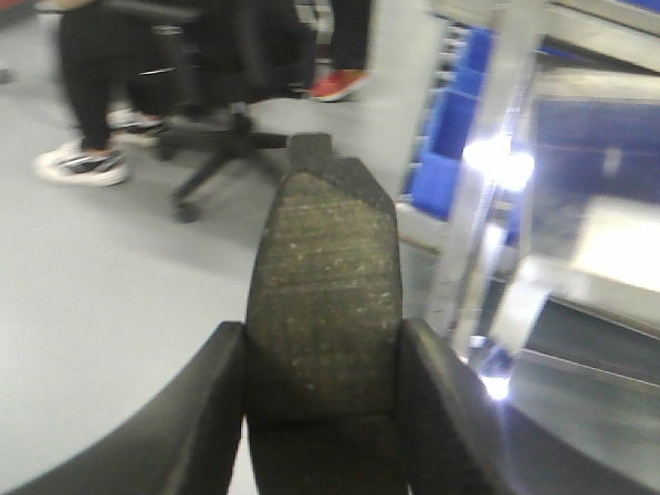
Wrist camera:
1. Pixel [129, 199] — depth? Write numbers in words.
one hundred seventy-seven centimetres
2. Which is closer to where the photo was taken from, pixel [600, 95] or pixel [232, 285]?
pixel [600, 95]
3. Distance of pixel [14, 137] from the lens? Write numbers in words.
one hundred ninety-nine centimetres
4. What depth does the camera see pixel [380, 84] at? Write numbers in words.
two hundred fifty-seven centimetres
